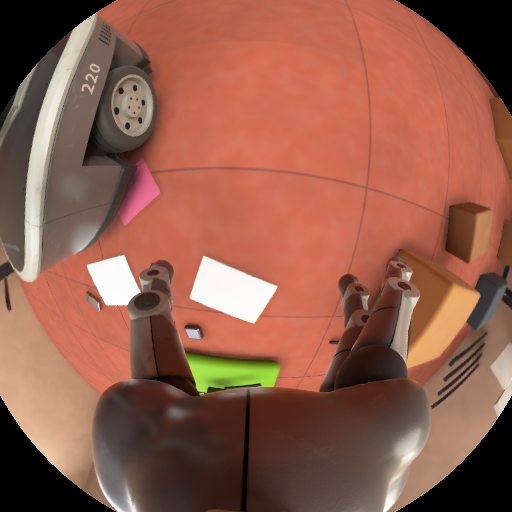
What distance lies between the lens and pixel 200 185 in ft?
1.03

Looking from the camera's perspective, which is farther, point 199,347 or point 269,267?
point 199,347

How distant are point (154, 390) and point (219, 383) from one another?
0.65 meters

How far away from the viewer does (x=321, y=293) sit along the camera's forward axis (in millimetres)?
405

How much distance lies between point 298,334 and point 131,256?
0.51 metres

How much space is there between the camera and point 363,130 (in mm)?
255

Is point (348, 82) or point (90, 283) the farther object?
point (90, 283)

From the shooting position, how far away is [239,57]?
196 mm

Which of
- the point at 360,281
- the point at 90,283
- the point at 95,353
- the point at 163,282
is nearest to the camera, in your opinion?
the point at 163,282

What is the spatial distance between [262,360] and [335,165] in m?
0.58

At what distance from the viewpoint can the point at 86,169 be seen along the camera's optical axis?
13.8cm

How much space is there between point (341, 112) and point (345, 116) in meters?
0.01

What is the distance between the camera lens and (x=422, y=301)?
0.24m

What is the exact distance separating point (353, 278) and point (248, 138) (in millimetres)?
294

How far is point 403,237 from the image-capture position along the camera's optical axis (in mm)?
342

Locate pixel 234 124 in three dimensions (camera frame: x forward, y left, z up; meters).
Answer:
(0.267, 0.041, 0.249)

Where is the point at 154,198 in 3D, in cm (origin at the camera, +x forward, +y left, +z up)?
(32.0, 21.8, 12.3)

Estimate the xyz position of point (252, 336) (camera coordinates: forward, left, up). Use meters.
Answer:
(0.467, 0.010, -0.230)

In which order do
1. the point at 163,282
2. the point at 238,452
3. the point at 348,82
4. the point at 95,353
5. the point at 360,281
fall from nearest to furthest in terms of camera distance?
the point at 238,452 < the point at 163,282 < the point at 348,82 < the point at 360,281 < the point at 95,353

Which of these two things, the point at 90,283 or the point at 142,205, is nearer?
the point at 142,205

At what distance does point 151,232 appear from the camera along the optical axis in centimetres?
35.2

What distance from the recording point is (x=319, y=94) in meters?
0.23

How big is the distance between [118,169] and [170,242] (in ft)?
0.65
